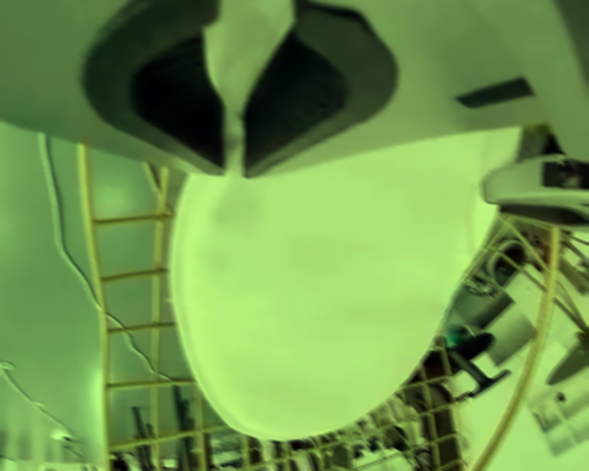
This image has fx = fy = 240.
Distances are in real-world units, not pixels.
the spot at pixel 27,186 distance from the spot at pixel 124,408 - 1.371m.
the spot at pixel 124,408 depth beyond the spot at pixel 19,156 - 0.650m.
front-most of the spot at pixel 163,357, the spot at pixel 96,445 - The spot at pixel 163,357.
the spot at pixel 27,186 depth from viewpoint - 0.345m.
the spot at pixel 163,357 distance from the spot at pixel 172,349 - 0.075m.
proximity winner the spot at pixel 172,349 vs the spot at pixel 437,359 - The spot at pixel 172,349.
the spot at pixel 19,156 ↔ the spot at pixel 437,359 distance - 1.813m.
